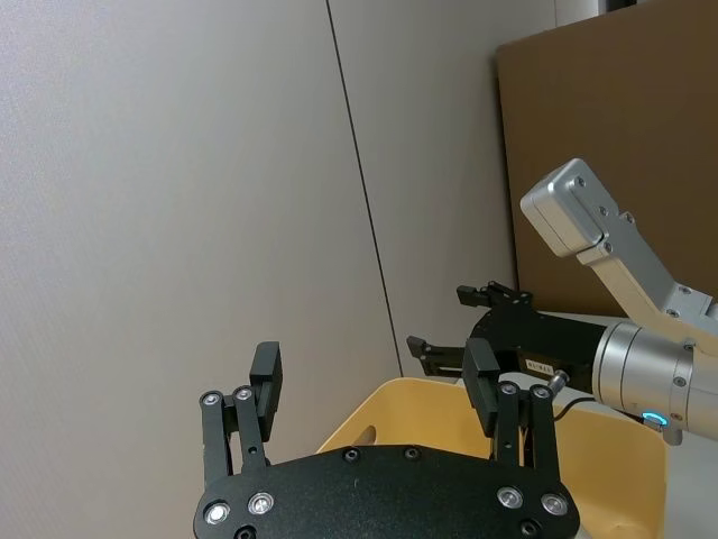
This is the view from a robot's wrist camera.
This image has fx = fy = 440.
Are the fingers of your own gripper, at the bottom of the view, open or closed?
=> Open
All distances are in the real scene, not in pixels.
Straight-line distance, point <559, 228> to point <477, 266>?
=> 546 millimetres
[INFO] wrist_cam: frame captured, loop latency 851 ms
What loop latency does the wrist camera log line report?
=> The log line reports a loop latency of 851 ms.
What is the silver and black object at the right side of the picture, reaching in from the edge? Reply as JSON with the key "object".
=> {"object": "robot arm with a gripper"}
Using depth, how far is the basket at <381, 414> from point <572, 358>?
=> 305 millimetres
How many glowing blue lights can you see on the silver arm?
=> Just one
